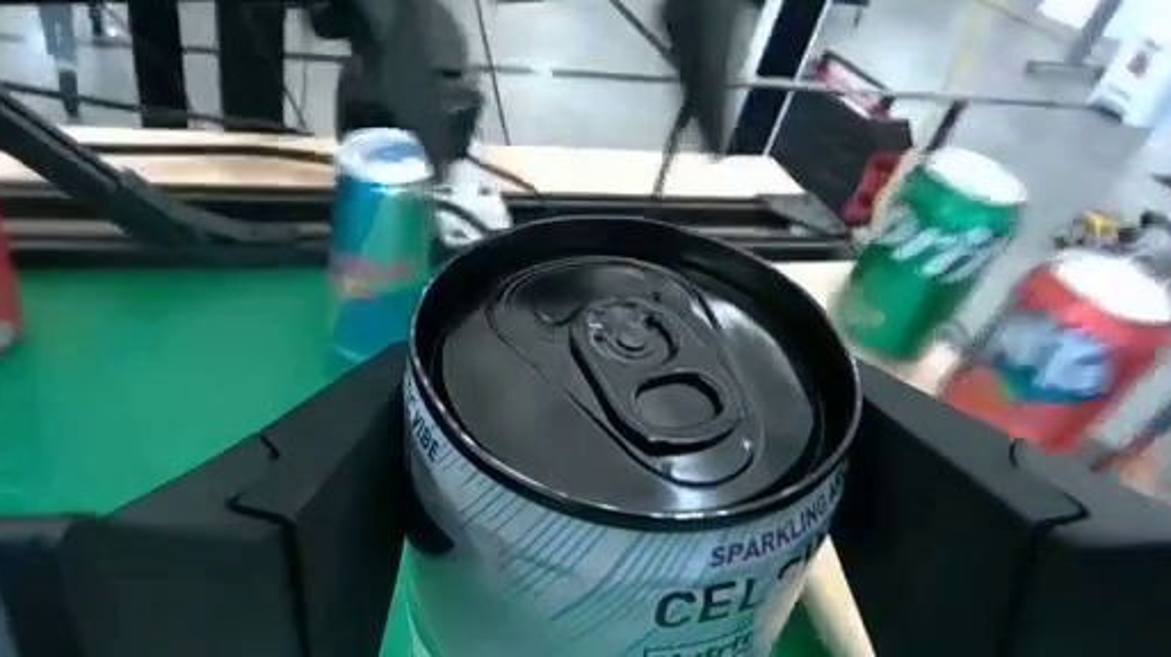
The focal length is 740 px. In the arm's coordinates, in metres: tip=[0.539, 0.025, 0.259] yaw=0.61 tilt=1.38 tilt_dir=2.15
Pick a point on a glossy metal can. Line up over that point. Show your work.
Glossy metal can: at (631, 434)
Going straight down, the gripper lands at: (614, 376)
Error right in the picture ≈ -0.003 m
Error up in the picture ≈ -0.025 m
Picture right, in the arm's axes = (cos(yaw), sin(yaw)) = (cos(0.61), sin(0.61)) = (0.820, 0.573)
Picture up, in the arm's axes = (-sin(yaw), cos(yaw)) = (-0.573, 0.820)
Move = error right × picture right + error up × picture up = -0.003 × (0.820, 0.573) + (-0.025) × (-0.573, 0.820) = (0.012, -0.022) m
Goal = tip + move = (0.539, 0.025) + (0.012, -0.022) = (0.551, 0.003) m
Length of the move = √(0.012² + (-0.022)²) = 0.025 m
Lined up before moving (within 0.02 m)? 0.025 ≥ 0.02, so no
